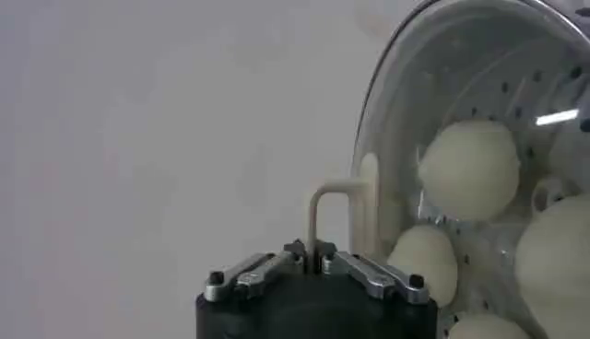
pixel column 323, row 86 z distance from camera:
53 cm
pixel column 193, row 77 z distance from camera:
51 cm
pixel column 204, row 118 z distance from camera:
52 cm
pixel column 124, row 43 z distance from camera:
50 cm
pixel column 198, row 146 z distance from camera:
53 cm
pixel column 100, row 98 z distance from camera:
50 cm
